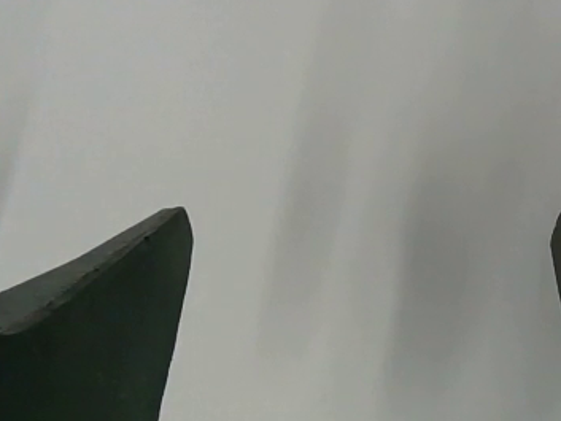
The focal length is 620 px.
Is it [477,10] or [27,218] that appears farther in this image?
[27,218]

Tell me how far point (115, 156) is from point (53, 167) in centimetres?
4.4

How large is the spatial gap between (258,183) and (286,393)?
97 mm

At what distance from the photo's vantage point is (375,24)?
0.281 m

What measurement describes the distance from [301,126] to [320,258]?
63 millimetres

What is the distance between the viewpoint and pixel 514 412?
0.704 feet

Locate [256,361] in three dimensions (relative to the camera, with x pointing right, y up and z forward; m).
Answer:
(-0.011, -0.067, 0.273)

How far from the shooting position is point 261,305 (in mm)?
278

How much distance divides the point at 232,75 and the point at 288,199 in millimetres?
75

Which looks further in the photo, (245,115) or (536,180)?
(245,115)

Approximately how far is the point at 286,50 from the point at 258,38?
0.019 m

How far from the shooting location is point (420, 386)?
0.771 feet

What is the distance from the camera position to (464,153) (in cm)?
24.7

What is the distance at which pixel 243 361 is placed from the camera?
0.905ft

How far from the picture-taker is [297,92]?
0.963 ft

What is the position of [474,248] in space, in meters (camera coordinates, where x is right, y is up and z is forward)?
(0.077, -0.015, 0.237)

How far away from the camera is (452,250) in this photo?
242mm

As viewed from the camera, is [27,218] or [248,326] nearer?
[248,326]

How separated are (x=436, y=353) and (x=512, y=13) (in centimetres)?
14.5

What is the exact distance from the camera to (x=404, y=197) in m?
0.257

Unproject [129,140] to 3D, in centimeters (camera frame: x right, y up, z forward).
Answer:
(-8.0, 3.6, 33.8)
